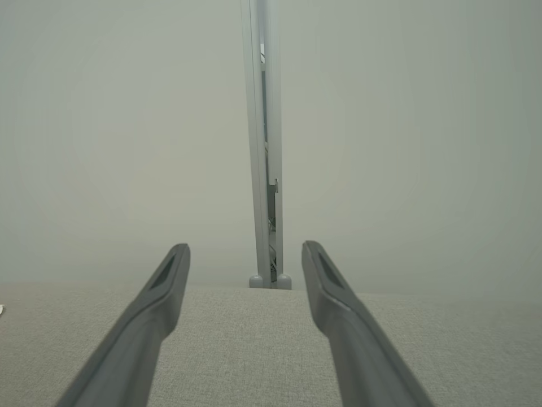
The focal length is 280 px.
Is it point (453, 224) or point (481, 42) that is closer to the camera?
point (481, 42)

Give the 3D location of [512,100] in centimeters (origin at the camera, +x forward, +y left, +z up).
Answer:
(58.2, -46.1, 19.6)

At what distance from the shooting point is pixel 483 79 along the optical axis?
579 mm

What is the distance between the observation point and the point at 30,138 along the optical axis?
690 millimetres

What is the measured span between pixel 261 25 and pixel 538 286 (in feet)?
2.75

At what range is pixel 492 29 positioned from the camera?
0.56m

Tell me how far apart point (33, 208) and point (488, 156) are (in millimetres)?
1143

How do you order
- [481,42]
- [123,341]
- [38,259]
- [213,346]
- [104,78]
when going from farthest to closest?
[38,259] → [104,78] → [481,42] → [213,346] → [123,341]

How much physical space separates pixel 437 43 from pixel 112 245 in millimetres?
887

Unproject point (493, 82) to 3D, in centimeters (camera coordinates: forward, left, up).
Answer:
(57.8, -41.9, 22.8)

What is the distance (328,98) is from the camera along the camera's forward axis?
616mm

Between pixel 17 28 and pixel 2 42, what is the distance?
0.06 meters

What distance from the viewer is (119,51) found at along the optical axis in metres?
0.62

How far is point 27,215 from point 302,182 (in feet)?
2.62

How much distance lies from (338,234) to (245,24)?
1.629 feet

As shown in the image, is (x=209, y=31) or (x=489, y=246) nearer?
(x=209, y=31)

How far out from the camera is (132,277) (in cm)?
76.2

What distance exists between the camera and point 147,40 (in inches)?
24.13

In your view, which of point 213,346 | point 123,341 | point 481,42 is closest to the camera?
point 123,341

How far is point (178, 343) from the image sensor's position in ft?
1.00

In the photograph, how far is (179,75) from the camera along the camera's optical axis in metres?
0.63

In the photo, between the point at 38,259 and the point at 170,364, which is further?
the point at 38,259

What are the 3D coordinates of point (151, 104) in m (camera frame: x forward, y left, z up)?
(0.645, 0.279, 0.232)
